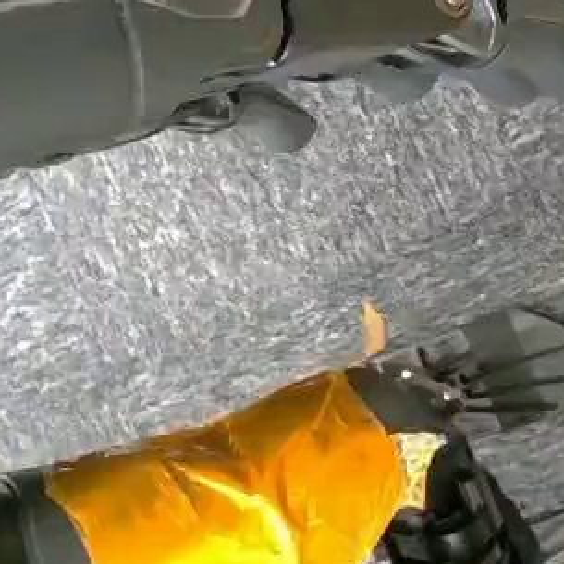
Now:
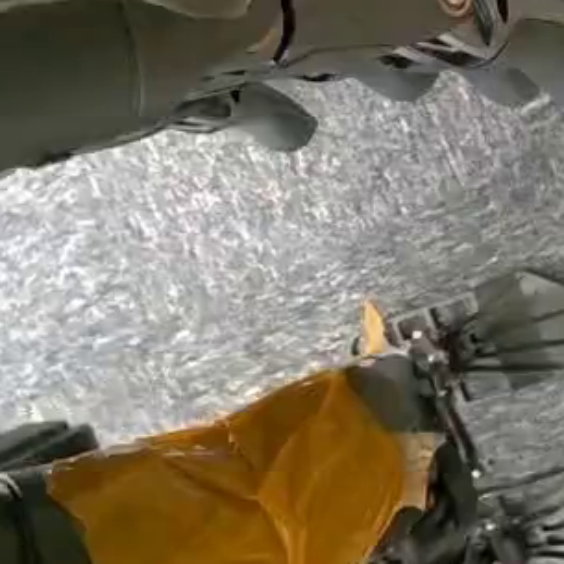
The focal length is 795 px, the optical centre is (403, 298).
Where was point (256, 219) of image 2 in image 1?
[226, 255]
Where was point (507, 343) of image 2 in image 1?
[498, 382]
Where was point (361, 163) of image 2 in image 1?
[342, 197]
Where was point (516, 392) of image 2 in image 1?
[506, 434]
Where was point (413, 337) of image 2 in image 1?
[401, 376]
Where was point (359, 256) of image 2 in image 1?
[338, 293]
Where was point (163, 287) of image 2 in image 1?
[122, 327]
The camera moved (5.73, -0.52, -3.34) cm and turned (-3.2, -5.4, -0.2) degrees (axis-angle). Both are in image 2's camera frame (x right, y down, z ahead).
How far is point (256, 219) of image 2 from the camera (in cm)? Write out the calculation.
In image 1: (226, 255)
Lens distortion: small
Corrected for the turn = (226, 255) rotated by (3.2, 5.4, 0.2) degrees = (303, 211)
Shift in x = 303 - 256 = 47 px
Pixels from centre = 303 - 403 = -100 px
Depth = (focal length * move right - pixels from centre * move ahead) / shift = (795 * 5.73 - (-100) * (-3.34)) / 47 = (4555.35 - 334) / 47 = 4221.35 / 47 = 89.8 cm
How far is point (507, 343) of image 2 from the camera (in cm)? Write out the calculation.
In image 1: (498, 382)
Lens distortion: small
Corrected for the turn = (498, 382) rotated by (3.2, 5.4, 0.2) degrees = (574, 339)
Shift in x = 574 - 507 = 67 px
Pixels from centre = 574 - 403 = 171 px
Depth = (focal length * move right - pixels from centre * move ahead) / shift = (795 * 5.73 - 171 * (-3.34)) / 67 = (4555.35 - (-571.14)) / 67 = 5126.49 / 67 = 76.5 cm
